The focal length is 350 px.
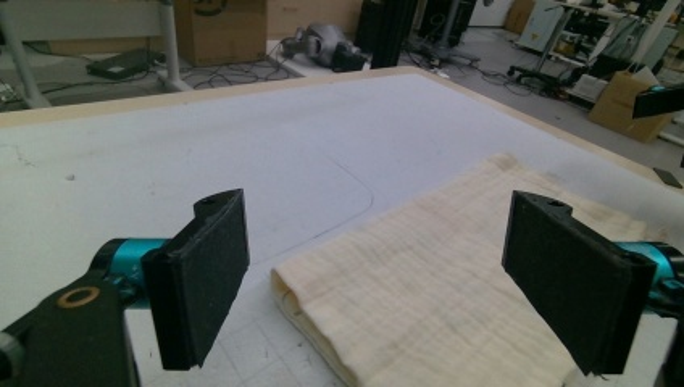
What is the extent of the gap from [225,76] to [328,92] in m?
1.916

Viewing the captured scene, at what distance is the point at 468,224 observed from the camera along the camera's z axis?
0.278 metres

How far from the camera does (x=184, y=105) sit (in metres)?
0.366

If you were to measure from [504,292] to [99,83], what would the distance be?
2148 mm

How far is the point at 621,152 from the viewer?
2286mm

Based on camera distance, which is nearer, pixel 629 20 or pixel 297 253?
pixel 297 253

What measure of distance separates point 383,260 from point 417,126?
236 mm

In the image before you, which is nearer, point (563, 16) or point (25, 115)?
point (25, 115)

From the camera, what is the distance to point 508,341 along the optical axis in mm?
199

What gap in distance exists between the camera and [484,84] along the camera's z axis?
117.95 inches

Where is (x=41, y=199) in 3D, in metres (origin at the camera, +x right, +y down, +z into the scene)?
(-0.196, 0.004, 0.226)

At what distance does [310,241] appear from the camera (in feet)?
0.778

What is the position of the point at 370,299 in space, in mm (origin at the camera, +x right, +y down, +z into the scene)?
(16, 61, 203)

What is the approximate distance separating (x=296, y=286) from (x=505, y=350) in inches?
4.80

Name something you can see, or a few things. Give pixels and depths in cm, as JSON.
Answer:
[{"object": "cloth", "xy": [452, 282], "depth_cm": 22.7}]

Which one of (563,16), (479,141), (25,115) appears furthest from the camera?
(563,16)

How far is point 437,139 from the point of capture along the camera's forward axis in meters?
0.403

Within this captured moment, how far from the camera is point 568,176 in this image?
384 mm
